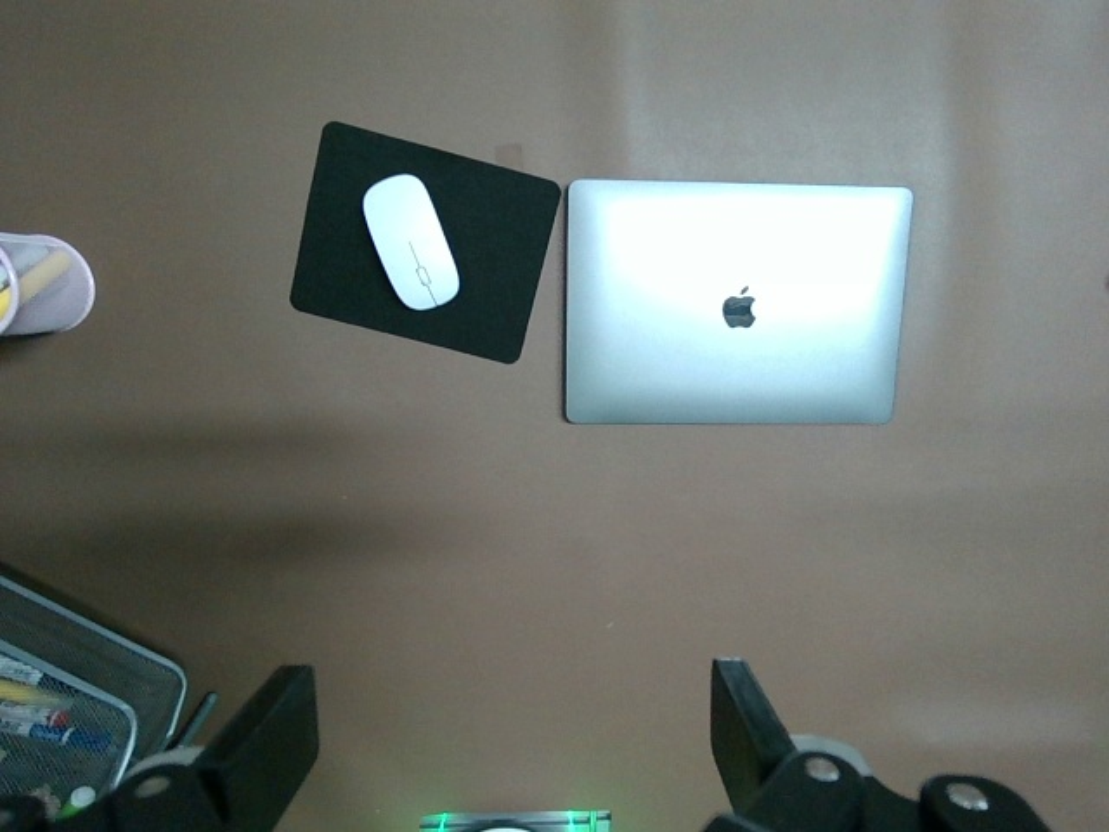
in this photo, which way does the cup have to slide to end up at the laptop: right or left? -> Right
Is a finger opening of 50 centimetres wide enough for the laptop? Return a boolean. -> True
